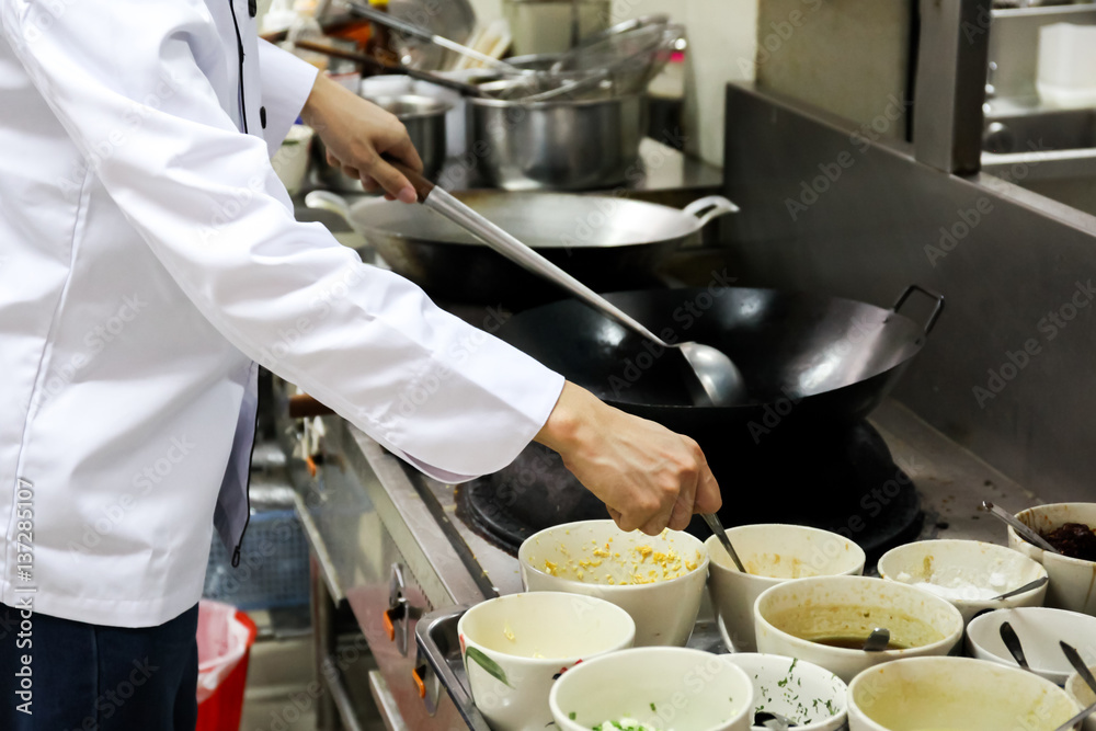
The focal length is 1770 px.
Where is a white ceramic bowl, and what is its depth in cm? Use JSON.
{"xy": [853, 620], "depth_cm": 127.2}
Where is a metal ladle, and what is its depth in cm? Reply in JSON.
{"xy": [697, 357], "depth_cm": 154.3}
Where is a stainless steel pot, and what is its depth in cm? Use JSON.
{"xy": [538, 224], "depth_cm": 197.6}
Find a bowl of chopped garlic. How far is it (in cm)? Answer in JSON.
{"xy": [623, 573], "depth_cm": 137.7}
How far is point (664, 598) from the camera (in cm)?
126.6
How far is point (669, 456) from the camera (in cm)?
121.2
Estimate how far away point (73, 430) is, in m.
1.292
